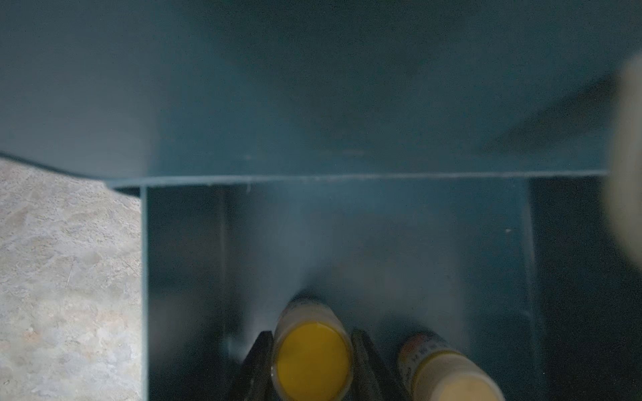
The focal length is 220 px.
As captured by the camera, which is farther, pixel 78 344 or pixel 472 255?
pixel 78 344

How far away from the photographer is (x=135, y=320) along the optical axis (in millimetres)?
201

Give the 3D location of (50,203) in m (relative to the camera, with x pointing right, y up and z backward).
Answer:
(-0.248, 0.006, -0.212)

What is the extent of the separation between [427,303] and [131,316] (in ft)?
0.794

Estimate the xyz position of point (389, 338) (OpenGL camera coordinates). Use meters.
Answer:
(0.043, -0.066, -0.125)

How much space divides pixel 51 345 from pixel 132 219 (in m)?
0.120

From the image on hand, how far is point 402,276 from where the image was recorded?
0.421ft

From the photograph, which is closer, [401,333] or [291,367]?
[291,367]

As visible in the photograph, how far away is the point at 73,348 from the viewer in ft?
0.646

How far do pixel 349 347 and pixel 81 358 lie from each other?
25.3 centimetres

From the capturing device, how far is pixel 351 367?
83 mm

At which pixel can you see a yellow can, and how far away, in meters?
(313, 361), 0.081 meters

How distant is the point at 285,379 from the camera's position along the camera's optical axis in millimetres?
80

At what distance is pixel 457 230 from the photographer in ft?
0.426

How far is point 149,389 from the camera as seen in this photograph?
8.3 centimetres

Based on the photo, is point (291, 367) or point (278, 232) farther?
point (278, 232)

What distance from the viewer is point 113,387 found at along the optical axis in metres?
0.193

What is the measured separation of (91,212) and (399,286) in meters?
0.273
